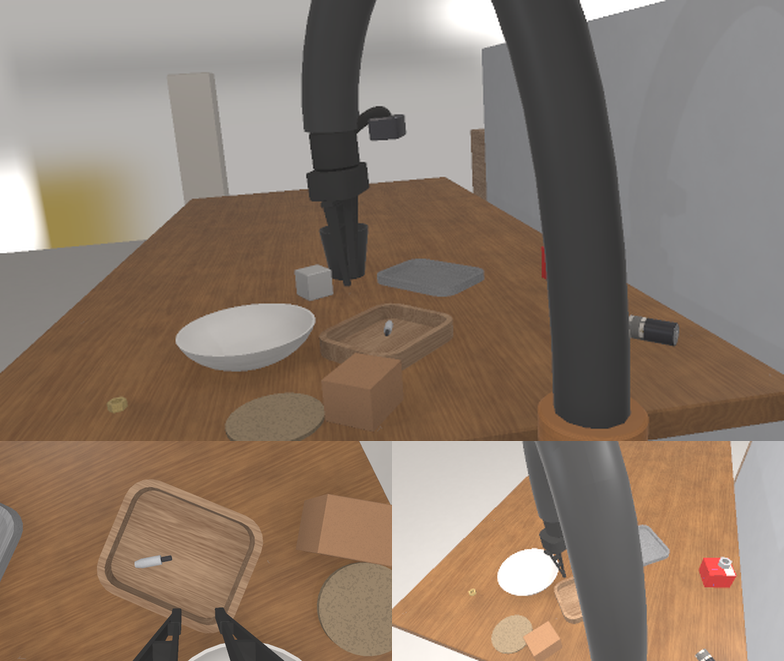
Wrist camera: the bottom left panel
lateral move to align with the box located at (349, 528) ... right by 0.13 m
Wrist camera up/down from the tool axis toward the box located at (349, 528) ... up
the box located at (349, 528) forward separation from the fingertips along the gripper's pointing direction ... 0.04 m
